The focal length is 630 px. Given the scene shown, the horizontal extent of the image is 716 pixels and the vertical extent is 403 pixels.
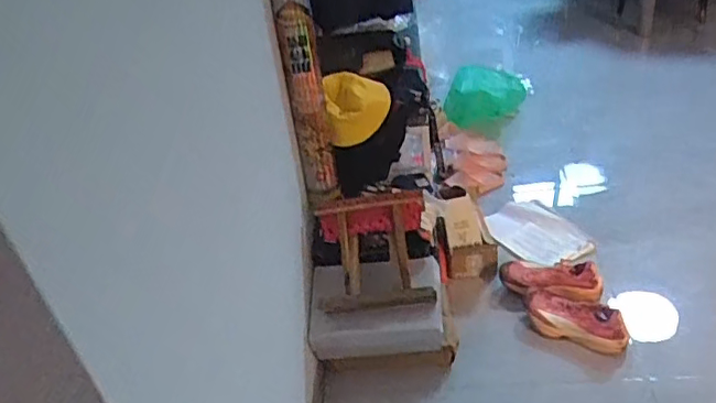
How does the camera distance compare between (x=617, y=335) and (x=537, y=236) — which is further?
(x=537, y=236)

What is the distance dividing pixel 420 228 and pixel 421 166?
0.23m

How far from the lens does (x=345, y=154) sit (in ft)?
5.23

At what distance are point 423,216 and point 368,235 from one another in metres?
0.15

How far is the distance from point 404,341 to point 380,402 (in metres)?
0.15

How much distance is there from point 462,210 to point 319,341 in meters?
0.51

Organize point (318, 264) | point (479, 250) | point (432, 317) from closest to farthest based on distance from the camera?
point (432, 317), point (318, 264), point (479, 250)

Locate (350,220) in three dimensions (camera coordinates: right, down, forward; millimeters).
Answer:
(-17, 46, 1500)

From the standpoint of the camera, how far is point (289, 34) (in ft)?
4.59

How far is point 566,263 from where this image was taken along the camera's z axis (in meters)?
1.69

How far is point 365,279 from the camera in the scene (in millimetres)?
1536

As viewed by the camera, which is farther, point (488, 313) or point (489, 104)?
point (489, 104)

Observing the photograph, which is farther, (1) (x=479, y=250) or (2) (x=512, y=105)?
(2) (x=512, y=105)

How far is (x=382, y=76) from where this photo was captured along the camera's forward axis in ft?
5.84

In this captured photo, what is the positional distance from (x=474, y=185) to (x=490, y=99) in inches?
19.28

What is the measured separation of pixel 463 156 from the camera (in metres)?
2.10

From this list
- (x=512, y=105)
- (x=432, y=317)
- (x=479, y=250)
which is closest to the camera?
(x=432, y=317)

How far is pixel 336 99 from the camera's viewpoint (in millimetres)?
1553

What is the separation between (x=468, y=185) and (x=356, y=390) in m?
0.87

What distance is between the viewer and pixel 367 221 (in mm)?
1496

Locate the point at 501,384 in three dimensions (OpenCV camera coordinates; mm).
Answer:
(343, 438, 1496)

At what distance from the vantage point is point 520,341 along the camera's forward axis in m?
1.57

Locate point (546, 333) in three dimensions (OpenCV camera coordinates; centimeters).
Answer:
(47.5, 33.1, 157.8)
